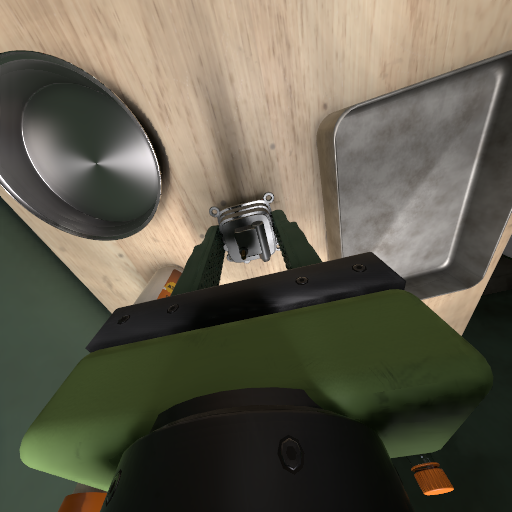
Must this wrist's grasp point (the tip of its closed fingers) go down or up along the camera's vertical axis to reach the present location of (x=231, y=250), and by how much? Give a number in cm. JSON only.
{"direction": "down", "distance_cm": 2.1}

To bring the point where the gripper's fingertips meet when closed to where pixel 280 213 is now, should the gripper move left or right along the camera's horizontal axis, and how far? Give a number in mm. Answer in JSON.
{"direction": "right", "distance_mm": 29}

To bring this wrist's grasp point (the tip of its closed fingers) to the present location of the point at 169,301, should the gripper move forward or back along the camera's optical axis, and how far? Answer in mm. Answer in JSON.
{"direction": "back", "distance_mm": 106}

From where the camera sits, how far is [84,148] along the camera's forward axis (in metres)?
0.190

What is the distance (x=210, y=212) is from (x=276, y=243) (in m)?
0.071

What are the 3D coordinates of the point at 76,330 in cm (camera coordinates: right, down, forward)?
(-25.6, 10.6, 26.9)

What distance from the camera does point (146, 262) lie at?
275 millimetres

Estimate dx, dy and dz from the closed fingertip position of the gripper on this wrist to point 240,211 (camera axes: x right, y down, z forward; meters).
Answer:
(-0.006, -0.014, -0.013)

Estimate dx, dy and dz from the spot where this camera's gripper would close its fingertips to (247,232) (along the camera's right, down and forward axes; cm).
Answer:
(0.1, 0.6, -2.6)

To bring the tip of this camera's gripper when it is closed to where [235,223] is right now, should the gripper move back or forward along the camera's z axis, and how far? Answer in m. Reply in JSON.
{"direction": "back", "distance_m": 0.020}

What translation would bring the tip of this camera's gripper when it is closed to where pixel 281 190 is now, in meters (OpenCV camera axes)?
(0.040, -0.055, 0.049)

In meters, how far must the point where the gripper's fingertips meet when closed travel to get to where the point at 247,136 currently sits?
0.104

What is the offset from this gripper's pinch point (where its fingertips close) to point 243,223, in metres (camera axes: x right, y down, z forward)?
(-0.003, -0.002, -0.020)

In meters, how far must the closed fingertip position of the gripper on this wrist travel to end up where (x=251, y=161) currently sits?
0.088

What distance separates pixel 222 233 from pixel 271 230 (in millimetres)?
44

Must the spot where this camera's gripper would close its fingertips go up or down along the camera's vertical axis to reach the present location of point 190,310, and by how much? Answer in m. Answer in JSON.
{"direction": "down", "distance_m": 0.046}

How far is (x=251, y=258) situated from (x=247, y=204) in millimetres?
51

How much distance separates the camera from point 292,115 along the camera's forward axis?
0.640 feet

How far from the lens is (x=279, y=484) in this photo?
0.084 ft

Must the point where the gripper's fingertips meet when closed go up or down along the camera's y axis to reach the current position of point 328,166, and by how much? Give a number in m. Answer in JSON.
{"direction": "up", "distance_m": 0.064}
